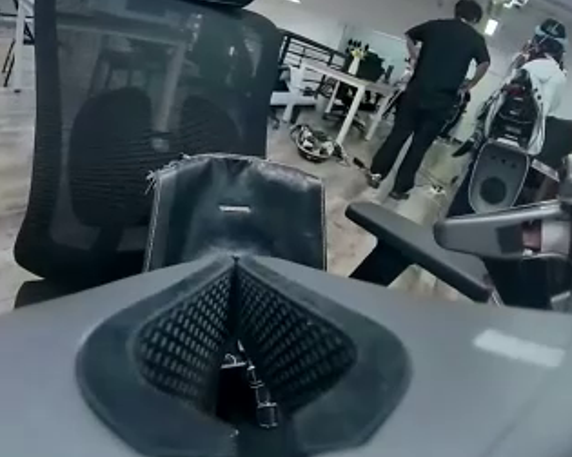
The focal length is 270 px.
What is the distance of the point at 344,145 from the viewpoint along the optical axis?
2898 mm

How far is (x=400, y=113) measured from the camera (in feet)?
6.61

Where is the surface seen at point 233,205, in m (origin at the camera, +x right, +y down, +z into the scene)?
(-0.063, -0.026, 0.332)

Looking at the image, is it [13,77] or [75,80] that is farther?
[13,77]

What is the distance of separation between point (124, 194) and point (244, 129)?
267 mm

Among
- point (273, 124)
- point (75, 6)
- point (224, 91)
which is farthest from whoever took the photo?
point (273, 124)

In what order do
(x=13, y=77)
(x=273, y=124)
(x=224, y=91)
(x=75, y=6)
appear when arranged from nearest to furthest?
(x=75, y=6)
(x=224, y=91)
(x=13, y=77)
(x=273, y=124)

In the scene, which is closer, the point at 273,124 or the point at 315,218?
the point at 315,218

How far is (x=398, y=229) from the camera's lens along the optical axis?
422 mm

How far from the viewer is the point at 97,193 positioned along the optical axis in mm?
374

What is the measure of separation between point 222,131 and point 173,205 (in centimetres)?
26.9

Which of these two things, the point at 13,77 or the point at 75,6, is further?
the point at 13,77

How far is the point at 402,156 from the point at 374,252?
82.44 inches

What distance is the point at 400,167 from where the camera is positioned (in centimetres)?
223.6

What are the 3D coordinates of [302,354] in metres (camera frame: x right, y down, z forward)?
(0.006, 0.040, 0.091)

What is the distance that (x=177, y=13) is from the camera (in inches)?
14.80

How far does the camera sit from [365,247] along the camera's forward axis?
1.60 metres

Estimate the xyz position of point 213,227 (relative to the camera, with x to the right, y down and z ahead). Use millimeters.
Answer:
(-84, 1, 323)

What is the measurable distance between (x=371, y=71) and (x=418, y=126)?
5.383 feet

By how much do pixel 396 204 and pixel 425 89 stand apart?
92.6cm

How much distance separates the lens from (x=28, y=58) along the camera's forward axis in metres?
1.43

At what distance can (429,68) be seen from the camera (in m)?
1.73

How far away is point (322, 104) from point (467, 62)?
2255mm
